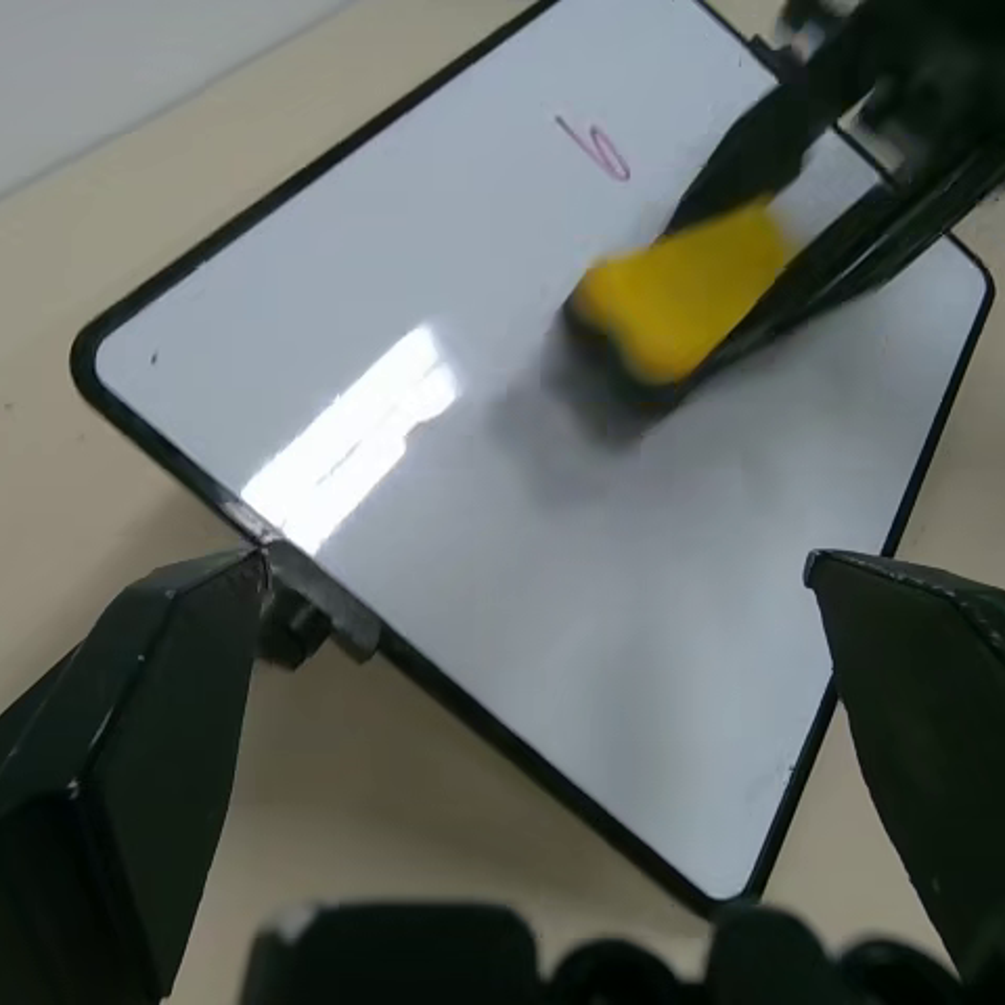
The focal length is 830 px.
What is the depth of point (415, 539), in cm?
18.7
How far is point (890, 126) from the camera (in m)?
0.185
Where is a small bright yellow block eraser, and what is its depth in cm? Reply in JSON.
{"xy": [666, 302], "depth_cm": 18.2}
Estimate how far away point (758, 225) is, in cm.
20.3
